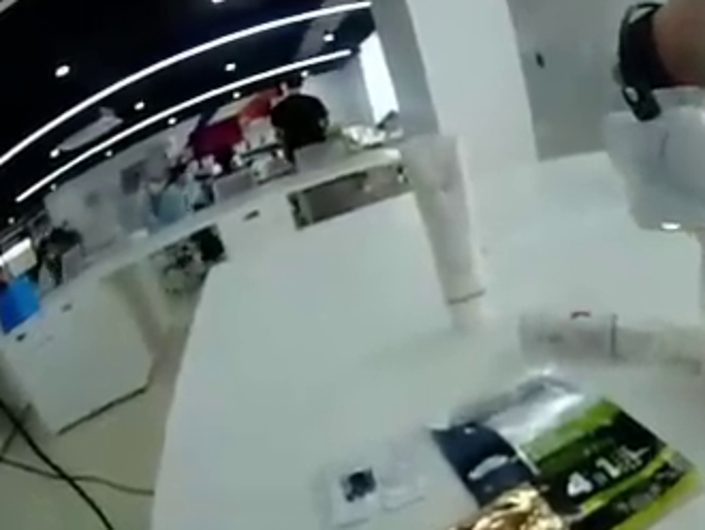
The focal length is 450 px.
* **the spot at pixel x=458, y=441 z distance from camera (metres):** 0.28
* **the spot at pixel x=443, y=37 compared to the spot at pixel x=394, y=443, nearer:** spot at pixel x=394, y=443
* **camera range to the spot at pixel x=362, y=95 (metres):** 5.29
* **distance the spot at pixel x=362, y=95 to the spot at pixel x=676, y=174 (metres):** 5.51
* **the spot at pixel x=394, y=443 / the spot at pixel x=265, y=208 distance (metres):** 2.20
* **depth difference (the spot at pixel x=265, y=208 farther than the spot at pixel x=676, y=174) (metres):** 2.22
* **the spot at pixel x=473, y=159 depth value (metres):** 2.76
